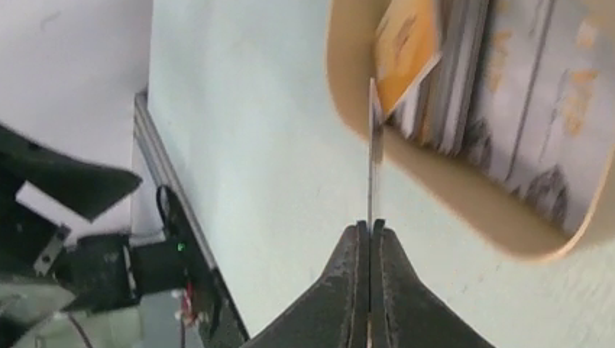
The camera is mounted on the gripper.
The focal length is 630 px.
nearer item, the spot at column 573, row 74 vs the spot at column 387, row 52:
the spot at column 573, row 74
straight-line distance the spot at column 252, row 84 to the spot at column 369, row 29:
0.228 meters
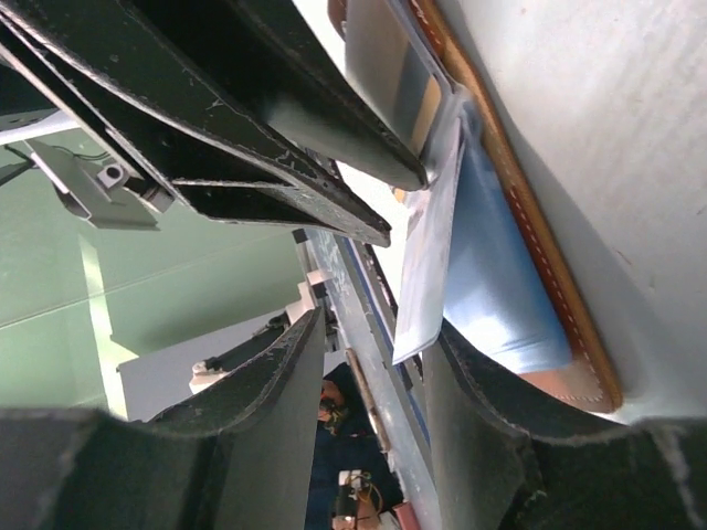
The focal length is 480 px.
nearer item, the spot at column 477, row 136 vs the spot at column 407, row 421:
the spot at column 477, row 136
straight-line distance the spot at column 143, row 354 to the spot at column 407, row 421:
2.008 meters
